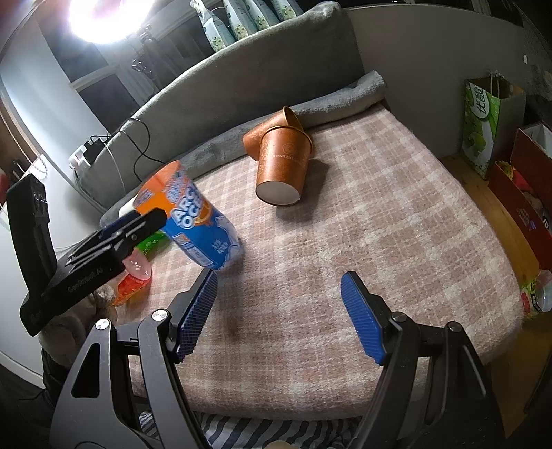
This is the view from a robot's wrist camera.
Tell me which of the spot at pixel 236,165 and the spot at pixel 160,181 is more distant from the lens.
spot at pixel 236,165

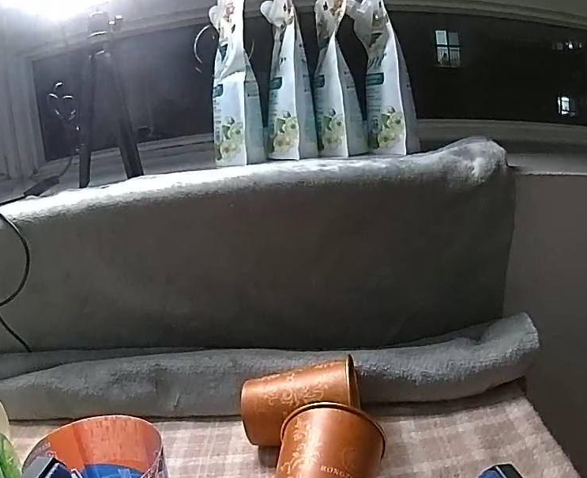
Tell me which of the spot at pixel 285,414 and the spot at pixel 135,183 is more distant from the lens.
spot at pixel 135,183

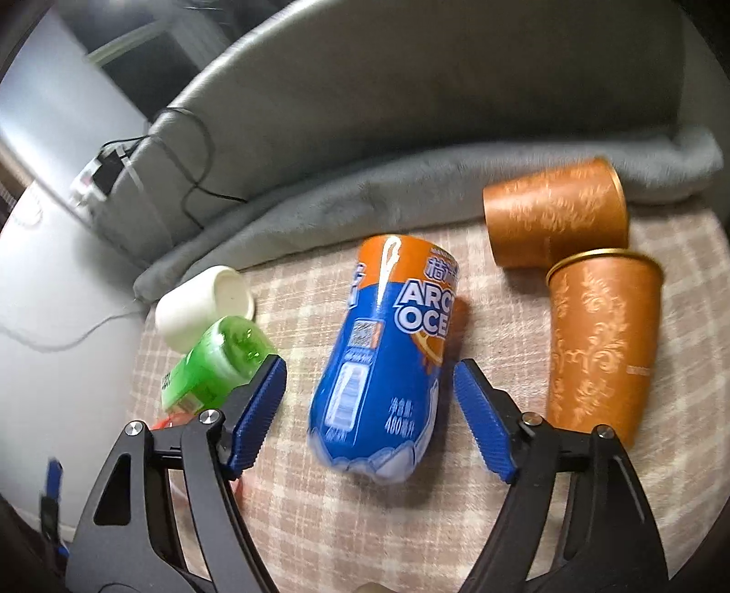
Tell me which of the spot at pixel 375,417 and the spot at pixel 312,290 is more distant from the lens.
spot at pixel 312,290

